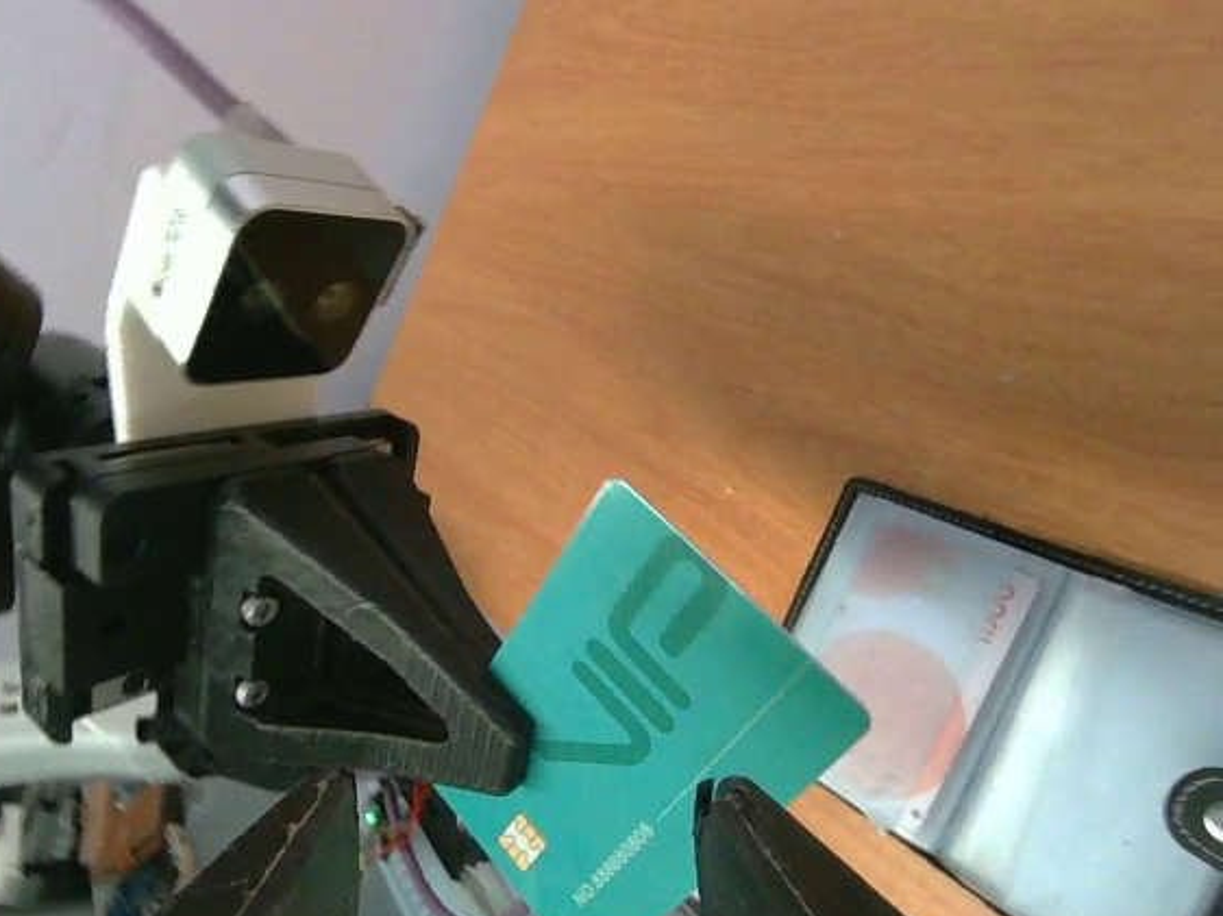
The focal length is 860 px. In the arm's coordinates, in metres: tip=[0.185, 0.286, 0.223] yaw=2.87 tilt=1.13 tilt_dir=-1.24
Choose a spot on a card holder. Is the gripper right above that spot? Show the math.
Card holder: pixel (1036, 679)
Where the gripper would land: (1139, 846)
Offset right in the image ≈ -0.016 m
Offset up in the image ≈ 0.044 m
Image right, in the arm's axes = (cos(yaw), sin(yaw)) = (cos(2.87), sin(2.87)) = (-0.963, 0.268)
Image up, in the arm's axes = (-sin(yaw), cos(yaw)) = (-0.268, -0.963)
Move = offset right · image right + offset up · image up = -0.016 · (-0.963, 0.268) + 0.044 · (-0.268, -0.963) = (0.004, -0.047) m
Target = tip + move = (0.185, 0.286) + (0.004, -0.047) = (0.189, 0.239) m
Distance to move = √(0.004² + (-0.047)²) = 0.047 m
Lined up (within 0.02 m)? 0.047 ≥ 0.02, so no
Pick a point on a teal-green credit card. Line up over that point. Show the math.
Teal-green credit card: pixel (660, 684)
Where the gripper would land: (1139, 846)
Offset right in the image ≈ -0.017 m
Offset up in the image ≈ 0.023 m
Image right, in the arm's axes = (cos(yaw), sin(yaw)) = (cos(2.87), sin(2.87)) = (-0.963, 0.268)
Image up, in the arm's axes = (-sin(yaw), cos(yaw)) = (-0.268, -0.963)
Move = offset right · image right + offset up · image up = -0.017 · (-0.963, 0.268) + 0.023 · (-0.268, -0.963) = (0.010, -0.027) m
Target = tip + move = (0.185, 0.286) + (0.010, -0.027) = (0.195, 0.259) m
Distance to move = √(0.010² + (-0.027)²) = 0.029 m
Lined up to begin with (within 0.02 m)? 0.029 ≥ 0.02, so no
